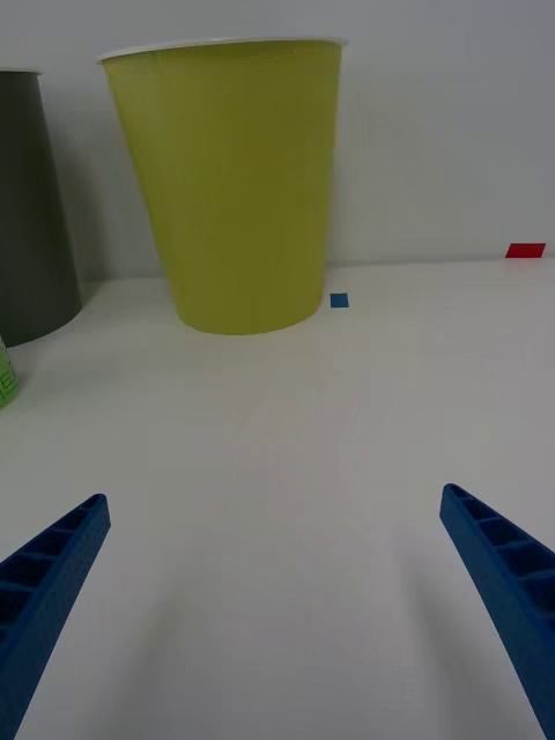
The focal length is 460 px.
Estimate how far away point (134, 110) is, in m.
0.34
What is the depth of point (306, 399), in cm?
34.0
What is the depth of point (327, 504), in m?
0.25
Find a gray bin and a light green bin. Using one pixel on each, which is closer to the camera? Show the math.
Gray bin: pixel (32, 209), depth ≈ 41.3 cm
Light green bin: pixel (231, 186), depth ≈ 35.8 cm
Depths: 35.8 < 41.3
Closer to the camera: light green bin
